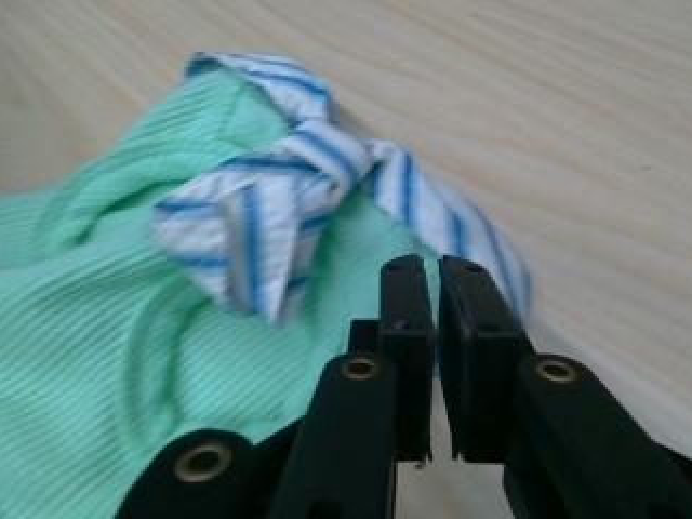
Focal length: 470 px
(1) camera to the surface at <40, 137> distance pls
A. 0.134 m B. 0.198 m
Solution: B.
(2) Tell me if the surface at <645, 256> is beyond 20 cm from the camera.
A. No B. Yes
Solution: A.
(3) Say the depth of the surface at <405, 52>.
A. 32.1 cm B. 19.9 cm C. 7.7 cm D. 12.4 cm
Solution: B.
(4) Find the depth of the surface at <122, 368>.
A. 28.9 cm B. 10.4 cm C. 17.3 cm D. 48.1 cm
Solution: B.
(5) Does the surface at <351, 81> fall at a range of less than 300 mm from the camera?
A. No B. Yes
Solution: B.
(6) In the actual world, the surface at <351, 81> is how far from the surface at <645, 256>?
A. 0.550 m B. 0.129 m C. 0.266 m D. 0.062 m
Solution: B.
